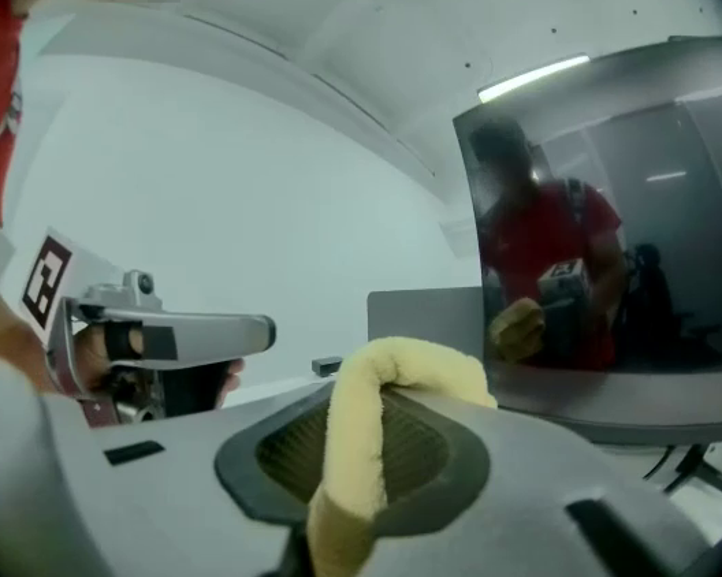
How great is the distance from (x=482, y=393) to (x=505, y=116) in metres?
0.28

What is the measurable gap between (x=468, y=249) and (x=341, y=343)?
278.4 cm

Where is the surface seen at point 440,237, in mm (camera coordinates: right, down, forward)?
(1189, -755, 2900)

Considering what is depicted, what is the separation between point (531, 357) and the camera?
182 mm

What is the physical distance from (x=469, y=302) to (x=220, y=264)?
111.0 centimetres

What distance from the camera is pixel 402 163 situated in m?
2.78

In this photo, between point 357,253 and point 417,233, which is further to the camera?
point 417,233

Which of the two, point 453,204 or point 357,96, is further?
point 453,204

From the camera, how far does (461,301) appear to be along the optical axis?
14.33 inches

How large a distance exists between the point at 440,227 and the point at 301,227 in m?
2.36

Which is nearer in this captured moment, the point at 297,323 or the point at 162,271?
the point at 162,271

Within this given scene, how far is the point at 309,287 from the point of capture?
1.30 meters

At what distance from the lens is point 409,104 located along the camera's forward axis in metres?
2.16

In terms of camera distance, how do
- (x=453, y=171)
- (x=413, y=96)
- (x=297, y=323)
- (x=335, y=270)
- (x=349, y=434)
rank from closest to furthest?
1. (x=349, y=434)
2. (x=297, y=323)
3. (x=335, y=270)
4. (x=413, y=96)
5. (x=453, y=171)

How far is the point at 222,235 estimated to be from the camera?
0.95 m

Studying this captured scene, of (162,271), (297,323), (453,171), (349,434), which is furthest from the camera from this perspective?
(453,171)

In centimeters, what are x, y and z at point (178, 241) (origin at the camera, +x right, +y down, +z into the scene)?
(-90.1, -22.7, 79.6)

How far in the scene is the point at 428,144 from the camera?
282.7 cm

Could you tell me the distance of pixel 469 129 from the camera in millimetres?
202

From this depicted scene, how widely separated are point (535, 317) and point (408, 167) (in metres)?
3.35

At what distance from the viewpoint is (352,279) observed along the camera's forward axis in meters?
1.57

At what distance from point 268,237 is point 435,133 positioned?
118.98 inches

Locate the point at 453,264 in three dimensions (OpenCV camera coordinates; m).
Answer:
(1.456, -0.371, 3.091)
